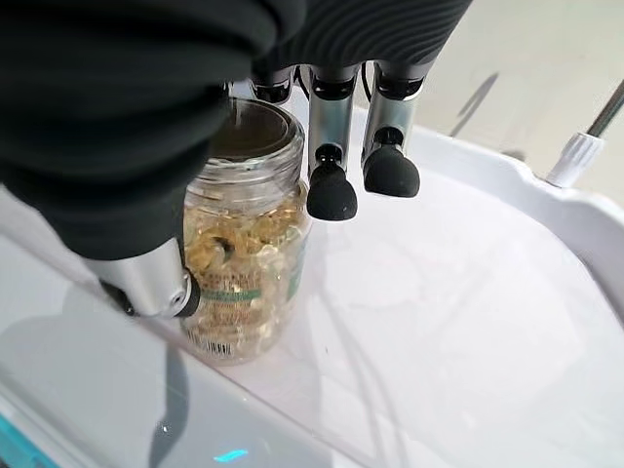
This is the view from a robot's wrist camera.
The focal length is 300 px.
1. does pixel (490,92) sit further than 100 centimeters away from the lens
no
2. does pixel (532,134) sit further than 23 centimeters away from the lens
yes
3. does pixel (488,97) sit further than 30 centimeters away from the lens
yes
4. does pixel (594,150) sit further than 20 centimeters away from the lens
yes
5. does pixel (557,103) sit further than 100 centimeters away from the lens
no
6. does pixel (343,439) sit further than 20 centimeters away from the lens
no
